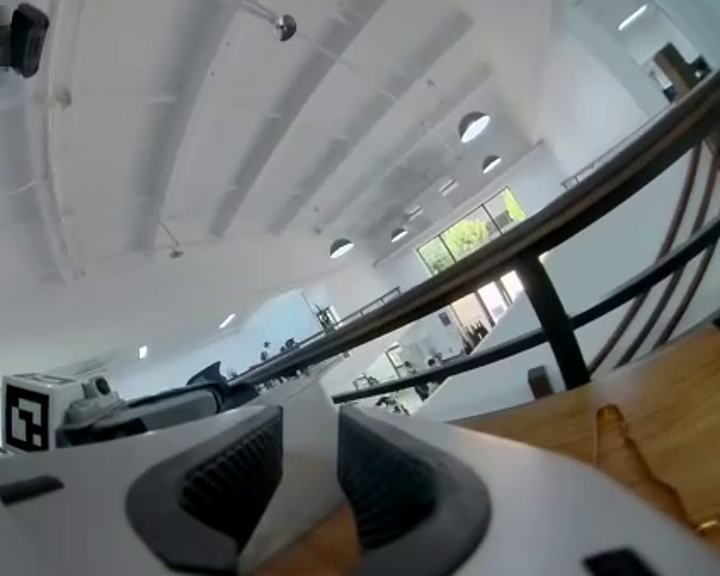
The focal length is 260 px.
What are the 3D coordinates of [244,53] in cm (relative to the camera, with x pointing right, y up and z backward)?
(-105.9, 238.4, -181.1)

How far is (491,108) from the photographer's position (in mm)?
4644

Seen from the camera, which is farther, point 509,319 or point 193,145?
point 193,145

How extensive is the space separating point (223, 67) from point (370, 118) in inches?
103.81

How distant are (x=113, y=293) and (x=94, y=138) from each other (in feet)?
8.225

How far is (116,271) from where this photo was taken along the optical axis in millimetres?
2935

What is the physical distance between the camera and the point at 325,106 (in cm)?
314.9

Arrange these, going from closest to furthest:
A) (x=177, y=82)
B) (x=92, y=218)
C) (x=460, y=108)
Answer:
(x=177, y=82) < (x=92, y=218) < (x=460, y=108)

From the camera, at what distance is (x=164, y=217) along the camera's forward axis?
9.685 ft

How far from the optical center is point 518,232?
1.673ft

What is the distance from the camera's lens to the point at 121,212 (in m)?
2.357

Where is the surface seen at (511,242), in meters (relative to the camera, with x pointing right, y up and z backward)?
(0.325, 0.092, -0.518)

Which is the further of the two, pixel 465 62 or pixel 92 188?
pixel 465 62

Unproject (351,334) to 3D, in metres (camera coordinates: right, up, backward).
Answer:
(-0.025, -0.147, -0.795)

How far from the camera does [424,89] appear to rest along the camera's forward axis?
3636mm

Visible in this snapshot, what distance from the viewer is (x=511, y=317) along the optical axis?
1.887 metres

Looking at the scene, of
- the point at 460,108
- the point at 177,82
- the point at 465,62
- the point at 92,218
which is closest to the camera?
the point at 177,82

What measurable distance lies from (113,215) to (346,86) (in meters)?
3.668

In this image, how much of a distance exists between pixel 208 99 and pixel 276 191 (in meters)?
2.429

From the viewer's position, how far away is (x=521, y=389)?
1.899m

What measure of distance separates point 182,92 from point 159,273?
301.4cm

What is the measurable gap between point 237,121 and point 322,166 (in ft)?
6.703
